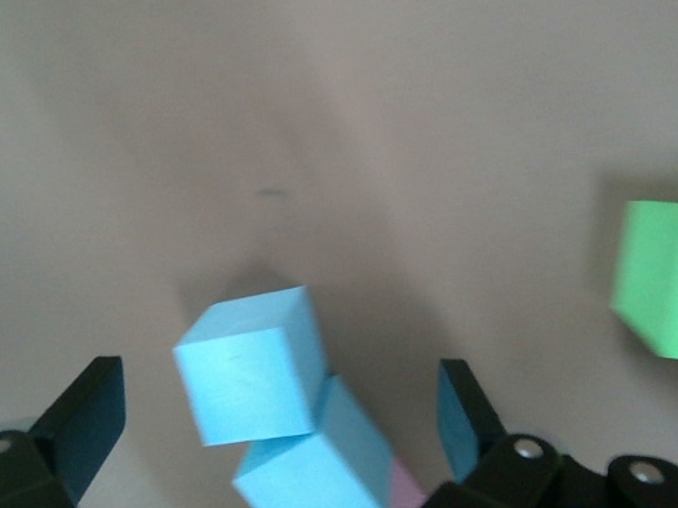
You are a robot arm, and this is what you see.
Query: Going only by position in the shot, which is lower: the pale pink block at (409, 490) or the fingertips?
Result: The pale pink block at (409, 490)
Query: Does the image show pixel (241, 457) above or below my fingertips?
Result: Below
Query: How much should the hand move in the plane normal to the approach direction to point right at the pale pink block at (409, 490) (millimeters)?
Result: Right 71 mm and down 146 mm
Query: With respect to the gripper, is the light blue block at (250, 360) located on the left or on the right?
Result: Left
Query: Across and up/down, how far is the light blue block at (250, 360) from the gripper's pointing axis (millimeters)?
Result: Left 23 mm and down 36 mm
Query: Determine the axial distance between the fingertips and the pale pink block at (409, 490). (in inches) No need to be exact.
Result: 6 in
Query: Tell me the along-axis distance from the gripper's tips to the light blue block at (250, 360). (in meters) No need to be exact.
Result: 0.11 m
